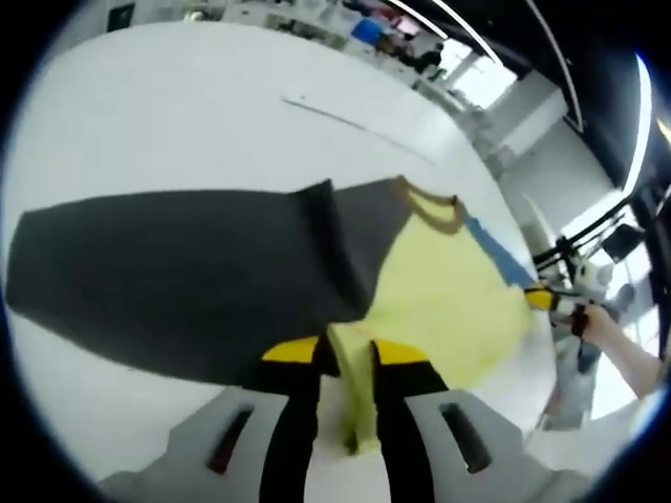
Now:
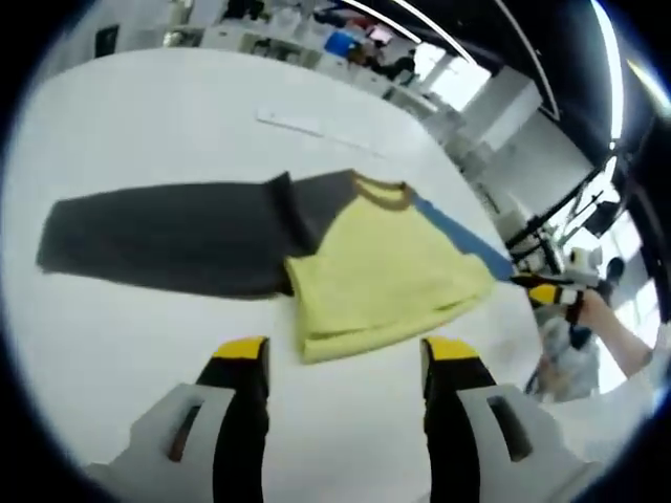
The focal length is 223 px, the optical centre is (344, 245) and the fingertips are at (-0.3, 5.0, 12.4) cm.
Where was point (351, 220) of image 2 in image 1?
[407, 246]
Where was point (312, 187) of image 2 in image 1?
[360, 199]
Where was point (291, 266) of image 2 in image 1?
[337, 334]
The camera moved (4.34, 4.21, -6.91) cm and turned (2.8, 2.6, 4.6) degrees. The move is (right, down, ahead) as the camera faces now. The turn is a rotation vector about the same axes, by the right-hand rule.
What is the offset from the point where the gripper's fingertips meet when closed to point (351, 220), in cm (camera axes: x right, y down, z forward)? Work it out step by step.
Same point in image 1: (407, 246)
Lens distortion: small
Corrected for the turn = (407, 246) rotated by (-2.8, -2.6, -4.6) degrees = (397, 252)
Parallax in x = 397 − 351 = 46 px
Pixels from centre = 397 − 344 = 53 px
Depth = (focal length × move right − pixels from centre × move ahead) ÷ parallax = (223 × 4.34 − 53 × (-6.91)) ÷ 46 = (967.82 − (-366.23)) ÷ 46 = 1334.05 ÷ 46 = 29.0 cm
Right of the camera = (x − centre x) × depth ÷ focal length = (351 − 344) × 29.0 ÷ 223 = 0.9 cm
Down from the camera = (y − centre y) × depth ÷ focal length = (220 − 245) × 29.0 ÷ 223 = -3.3 cm
From the fingertips = (right, down, depth) − fingertips = (0.9, -3.3, 29.0) − (-0.3, 5.0, 12.4) = (1.2, -8.3, 16.6) cm
Between the fingers? no
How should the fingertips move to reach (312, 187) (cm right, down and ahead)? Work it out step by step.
Same point in image 1: (360, 199)
Lens distortion: small
Corrected for the turn = (360, 199) rotated by (-2.8, -2.6, -4.6) degrees = (347, 210)
Parallax in x = 347 − 312 = 35 px
Pixels from centre = 347 − 344 = 3 px
Depth = (focal length × move right − pixels from centre × move ahead) ÷ parallax = (223 × 4.34 − 3 × (-6.91)) ÷ 35 = (967.82 − (-20.73)) ÷ 35 = 988.55 ÷ 35 = 28.2 cm
Right of the camera ≈ -4.1 cm
Down from the camera ≈ -7.7 cm
From the fingertips = (right, down, depth) − fingertips = (-4.1, -7.7, 28.2) − (-0.3, 5.0, 12.4) = (-3.8, -12.7, 15.8) cm
Between the fingers? no
